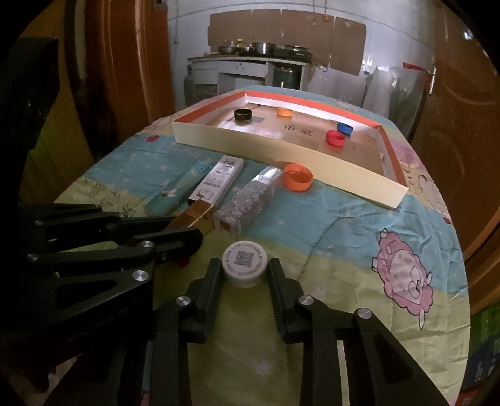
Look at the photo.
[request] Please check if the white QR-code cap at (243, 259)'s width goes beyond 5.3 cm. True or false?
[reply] False.
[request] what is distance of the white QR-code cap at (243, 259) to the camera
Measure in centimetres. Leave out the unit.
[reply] 11.8
